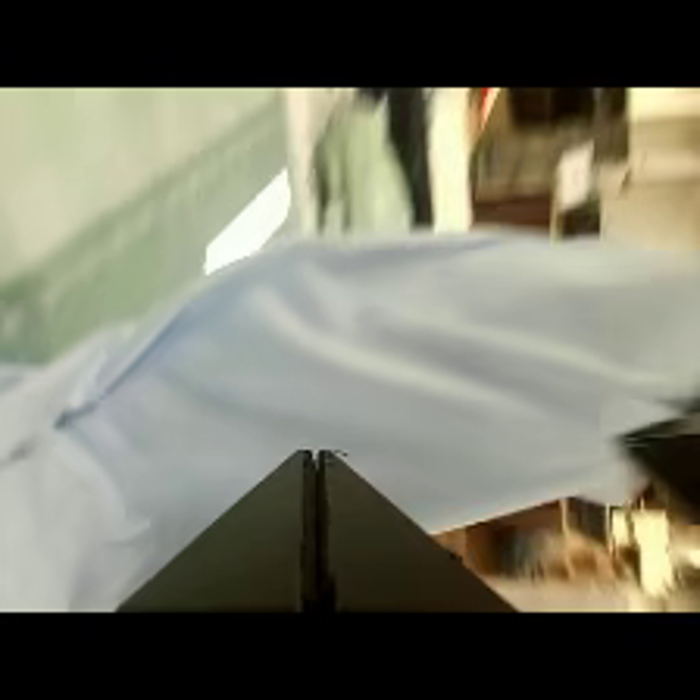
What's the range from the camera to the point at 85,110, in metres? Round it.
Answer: It's roughly 0.42 m from the lens.
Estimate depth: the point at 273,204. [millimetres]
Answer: Approximately 684 mm.
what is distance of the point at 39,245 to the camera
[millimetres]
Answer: Maybe 392 mm.
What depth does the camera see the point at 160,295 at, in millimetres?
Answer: 509 mm or so.
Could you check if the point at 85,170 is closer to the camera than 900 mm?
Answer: Yes.
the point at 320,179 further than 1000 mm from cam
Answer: No.
